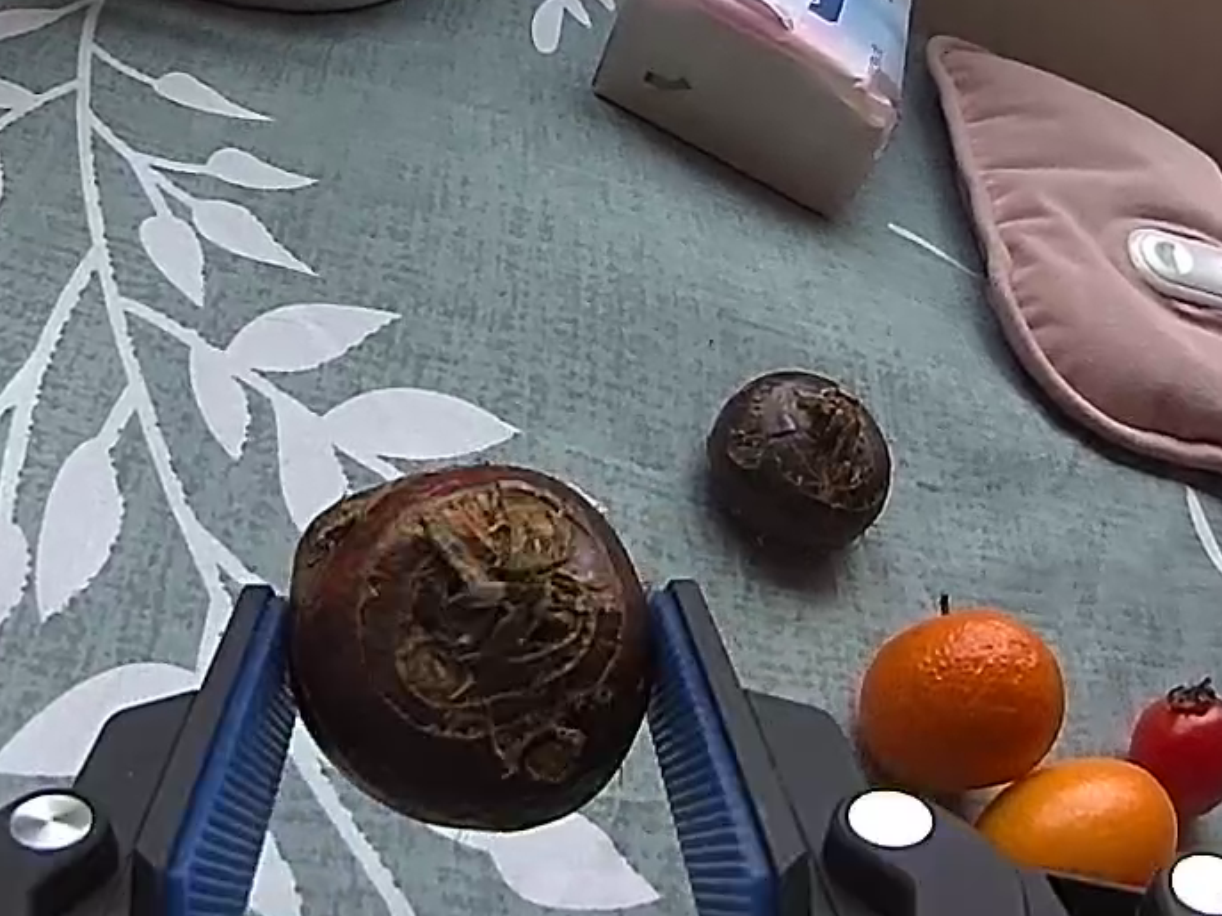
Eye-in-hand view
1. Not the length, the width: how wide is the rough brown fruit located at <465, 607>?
approx. 3.8cm
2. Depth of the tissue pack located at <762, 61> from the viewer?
approx. 31.8cm
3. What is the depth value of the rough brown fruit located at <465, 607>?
approx. 10.9cm
